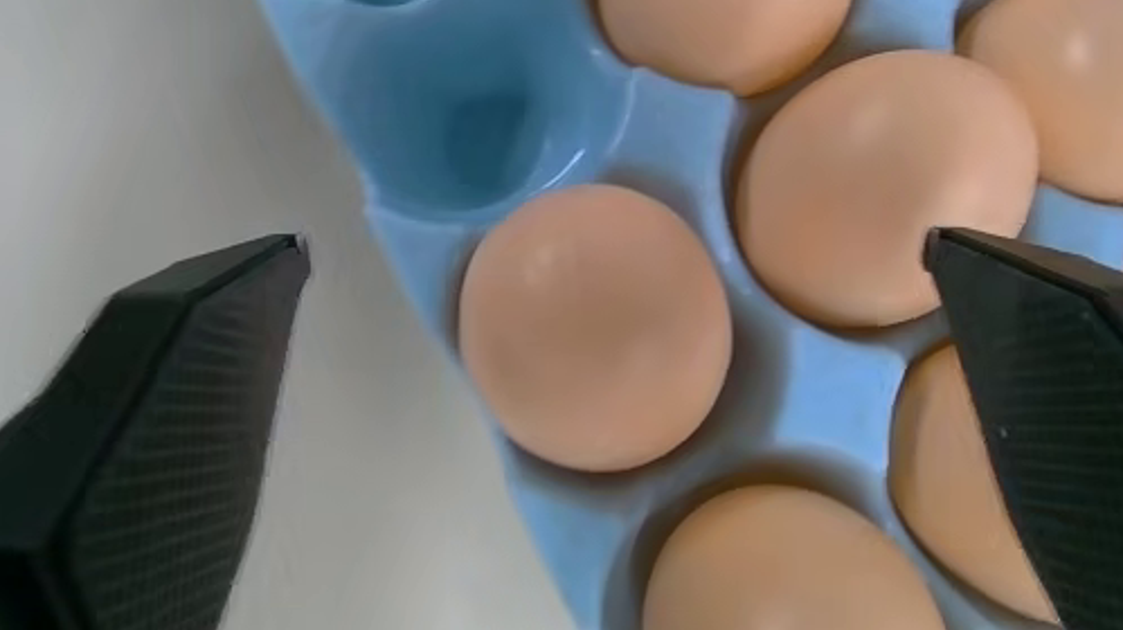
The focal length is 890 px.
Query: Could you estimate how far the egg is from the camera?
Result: 10.9 centimeters
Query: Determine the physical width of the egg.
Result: 3.4 centimeters
